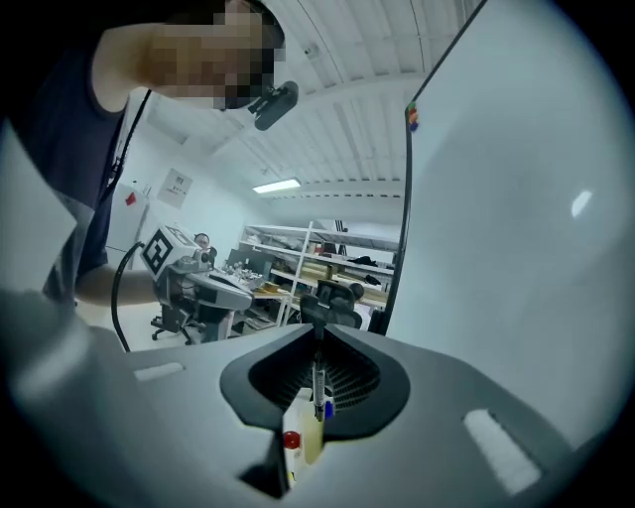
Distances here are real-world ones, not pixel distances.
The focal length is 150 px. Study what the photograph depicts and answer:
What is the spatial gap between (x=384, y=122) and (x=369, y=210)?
1.595 metres

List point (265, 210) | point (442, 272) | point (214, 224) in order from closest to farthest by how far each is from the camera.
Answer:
point (442, 272) < point (214, 224) < point (265, 210)

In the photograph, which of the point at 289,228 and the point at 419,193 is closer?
the point at 419,193

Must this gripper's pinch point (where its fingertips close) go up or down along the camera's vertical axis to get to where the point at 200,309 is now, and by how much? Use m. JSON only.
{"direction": "down", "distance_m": 0.039}

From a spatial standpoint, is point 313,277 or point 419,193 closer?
point 419,193

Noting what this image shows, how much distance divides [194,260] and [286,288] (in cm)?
243.1

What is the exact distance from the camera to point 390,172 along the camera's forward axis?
1.916 metres

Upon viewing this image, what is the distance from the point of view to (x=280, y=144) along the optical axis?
1917 millimetres

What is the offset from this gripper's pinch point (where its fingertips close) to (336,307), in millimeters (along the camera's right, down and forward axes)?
(122, 322, 891)

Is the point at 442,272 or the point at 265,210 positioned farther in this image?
the point at 265,210

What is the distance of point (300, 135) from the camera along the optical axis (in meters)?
1.687

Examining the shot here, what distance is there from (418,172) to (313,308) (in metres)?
1.055

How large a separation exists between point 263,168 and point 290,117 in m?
1.444

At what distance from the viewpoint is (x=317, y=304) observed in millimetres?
1080

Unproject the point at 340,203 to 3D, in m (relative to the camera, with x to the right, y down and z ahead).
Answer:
(0.418, -0.989, 2.947)

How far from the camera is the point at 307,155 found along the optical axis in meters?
2.055

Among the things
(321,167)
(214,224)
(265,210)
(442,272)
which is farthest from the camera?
(265,210)

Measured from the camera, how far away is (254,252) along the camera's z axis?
241.4 centimetres

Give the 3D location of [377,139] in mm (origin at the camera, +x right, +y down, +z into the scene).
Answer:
(673, -1331, 1459)

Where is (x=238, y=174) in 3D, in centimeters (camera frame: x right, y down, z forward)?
(-174.6, -168.5, 278.0)

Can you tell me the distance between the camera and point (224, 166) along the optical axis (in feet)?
8.066

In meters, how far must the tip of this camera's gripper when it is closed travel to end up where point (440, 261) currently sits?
0.183

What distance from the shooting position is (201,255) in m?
0.222

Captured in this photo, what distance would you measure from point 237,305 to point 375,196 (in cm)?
291.4

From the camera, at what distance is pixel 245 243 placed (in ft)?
10.250

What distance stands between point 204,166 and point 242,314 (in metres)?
2.754

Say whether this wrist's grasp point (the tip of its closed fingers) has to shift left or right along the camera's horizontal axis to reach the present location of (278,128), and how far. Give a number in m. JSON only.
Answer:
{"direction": "left", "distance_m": 0.547}
